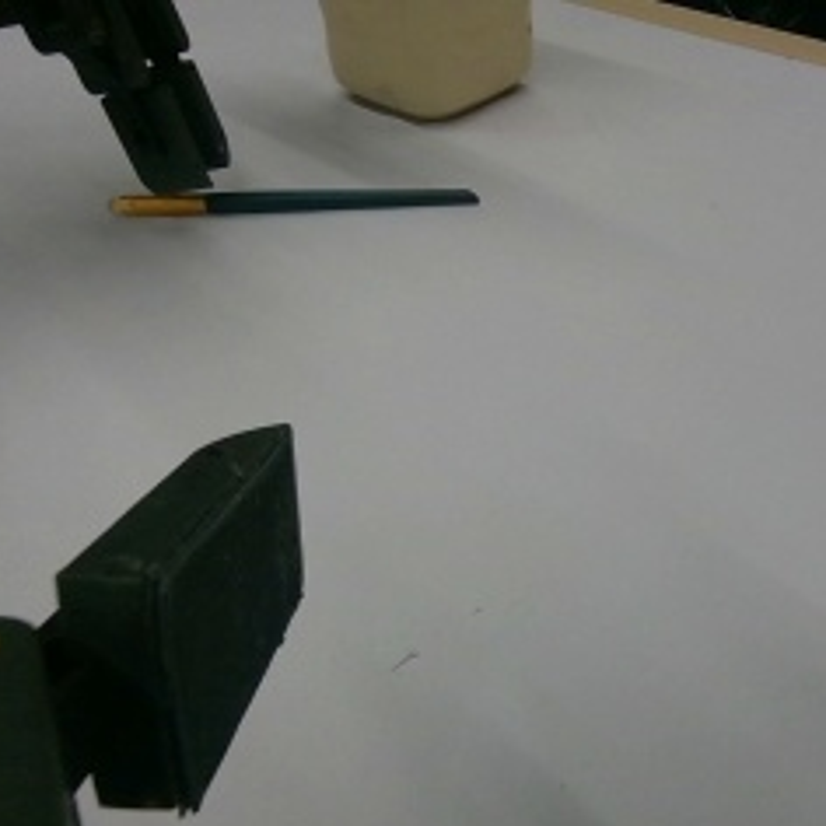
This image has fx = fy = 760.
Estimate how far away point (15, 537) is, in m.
0.189
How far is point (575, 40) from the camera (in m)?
0.444
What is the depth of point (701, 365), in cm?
23.0
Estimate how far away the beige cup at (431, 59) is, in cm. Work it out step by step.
True size ≈ 9.7 cm
Edge pixels: (330, 59), (530, 59)
Size in the image = 530 - 330 = 200 px
Depth = focal length × true size / size in the image = 760 × 9.7 / 200 = 36.9 cm
